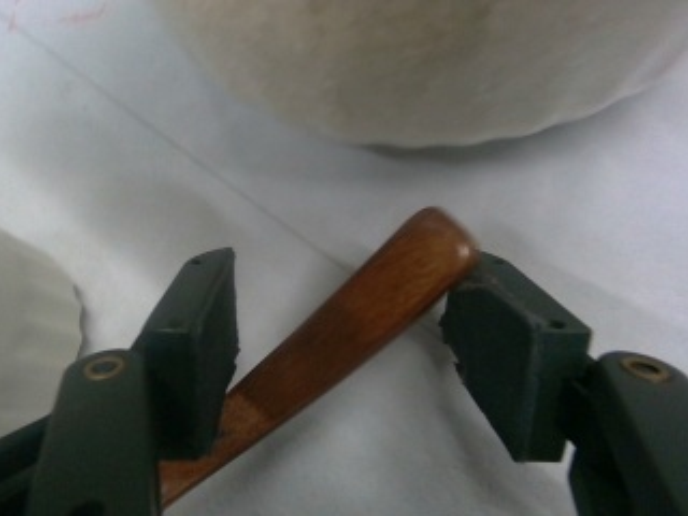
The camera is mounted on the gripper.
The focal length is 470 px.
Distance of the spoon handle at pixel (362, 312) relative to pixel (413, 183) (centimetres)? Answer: Approx. 5.4cm
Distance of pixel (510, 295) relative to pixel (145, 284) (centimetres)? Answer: Approx. 9.9cm
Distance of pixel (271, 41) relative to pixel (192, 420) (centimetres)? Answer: Approx. 6.9cm
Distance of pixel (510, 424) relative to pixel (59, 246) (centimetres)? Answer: Approx. 13.6cm
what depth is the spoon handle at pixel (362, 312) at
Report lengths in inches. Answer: Approx. 3.5in
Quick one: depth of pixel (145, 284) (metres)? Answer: Approx. 0.130m
